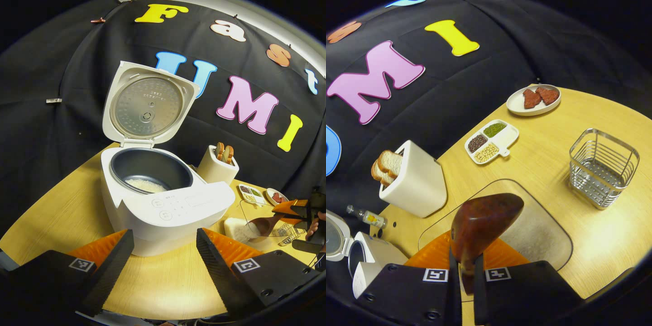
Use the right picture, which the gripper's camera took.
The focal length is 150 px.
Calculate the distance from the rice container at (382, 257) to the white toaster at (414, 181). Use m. 0.216 meters
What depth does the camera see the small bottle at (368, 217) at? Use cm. Its depth is about 37.9 centimeters.
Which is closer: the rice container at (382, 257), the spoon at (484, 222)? The spoon, by the look of it.
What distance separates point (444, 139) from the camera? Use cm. Around 61.9 centimeters.
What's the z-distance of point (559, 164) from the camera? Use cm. Looks like 29.3 centimeters.
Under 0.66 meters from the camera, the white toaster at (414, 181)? yes
